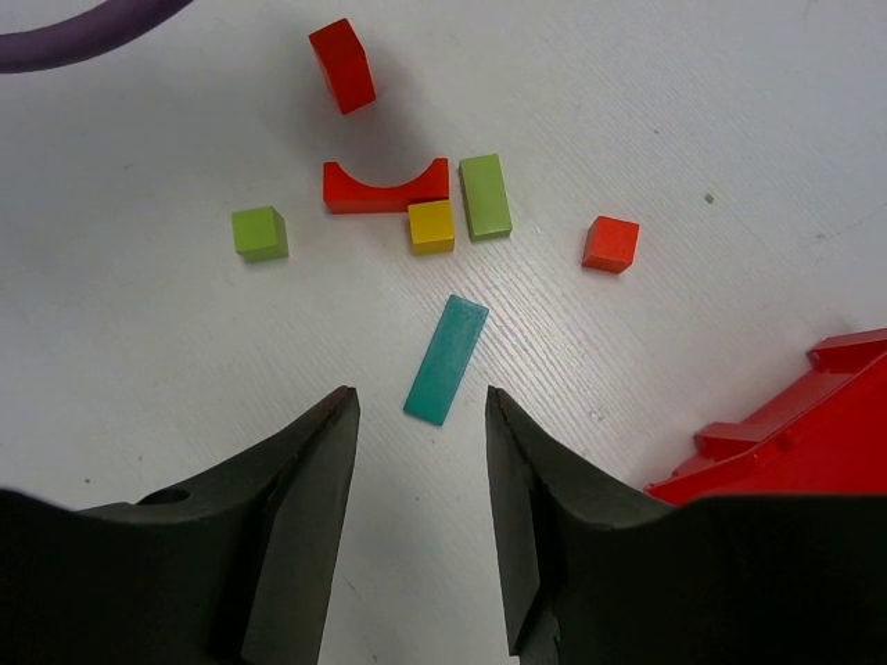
Q1. Would a 5.3 cm slot accommodate the lime-green wooden bar at pixel (x=487, y=197) widthwise?
A1. yes

Q2. Calculate the distance from the lime-green wooden bar at pixel (x=487, y=197) to the teal wooden bar at pixel (x=445, y=358). I need it in centimeters.
A2. Around 10.2 cm, point to point.

Q3. How far from the camera would you say the lime-green wooden cube at pixel (x=259, y=233) is (centimeters)?
A3. 32.0 cm, roughly.

Q4. What is the longest measurement of the lime-green wooden bar at pixel (x=487, y=197) (centimeters)?
A4. It's about 5.2 cm long.

Q5. Tell me the width of the yellow wooden cube at pixel (x=431, y=226) in the real world. I need it in centimeters.
A5. 2.7 cm, roughly.

Q6. What's the grasp width for the orange-red wooden cube at pixel (x=610, y=243) (centimeters)?
A6. I'd estimate 2.9 cm.

